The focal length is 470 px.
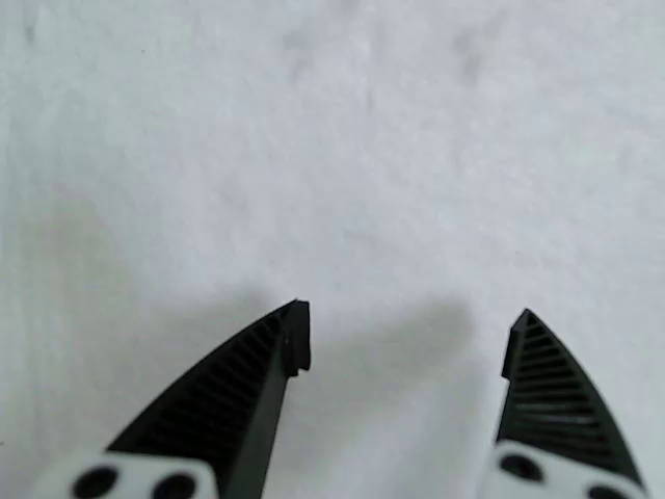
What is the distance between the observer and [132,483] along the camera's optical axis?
6.9cm

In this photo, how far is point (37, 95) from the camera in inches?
6.71

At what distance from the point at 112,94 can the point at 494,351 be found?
0.153 metres

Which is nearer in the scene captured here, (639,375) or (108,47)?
(639,375)

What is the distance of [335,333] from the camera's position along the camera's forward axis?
14.4cm

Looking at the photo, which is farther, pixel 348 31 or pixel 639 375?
pixel 348 31

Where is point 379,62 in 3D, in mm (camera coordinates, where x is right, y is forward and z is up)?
(15, 154, 61)

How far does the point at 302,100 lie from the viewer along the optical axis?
0.155 m

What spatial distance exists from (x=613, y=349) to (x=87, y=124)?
0.600 feet

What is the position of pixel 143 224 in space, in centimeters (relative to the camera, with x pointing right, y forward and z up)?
(-6.3, 15.7, 0.8)

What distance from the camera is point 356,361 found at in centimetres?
14.1

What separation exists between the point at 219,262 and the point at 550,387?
10.1cm

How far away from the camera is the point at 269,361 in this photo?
10.5cm

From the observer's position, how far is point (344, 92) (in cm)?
15.4

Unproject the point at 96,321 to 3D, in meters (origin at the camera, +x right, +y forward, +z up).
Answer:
(-0.078, 0.155, -0.024)

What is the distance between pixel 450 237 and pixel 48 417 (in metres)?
0.141

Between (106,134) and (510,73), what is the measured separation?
0.447 feet

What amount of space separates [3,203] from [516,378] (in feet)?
0.572

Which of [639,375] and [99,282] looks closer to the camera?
[639,375]

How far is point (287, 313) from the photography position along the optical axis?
12.0 cm

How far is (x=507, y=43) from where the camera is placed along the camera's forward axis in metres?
0.148
